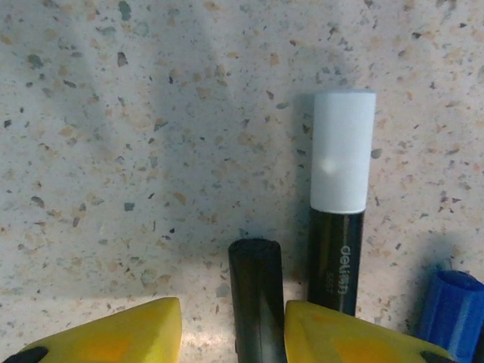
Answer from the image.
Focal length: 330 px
Is it wrong to say that the white cap seen at (342, 153) sits left of the black pen cap seen at (256, 290) from the camera's point of view?
A) yes B) no
Answer: A
From the camera's view, which of left or right makes the statement 'the white cap seen at (342, 153) lies to the ___ of the black pen cap seen at (256, 290)' untrue?
A) right B) left
Answer: B
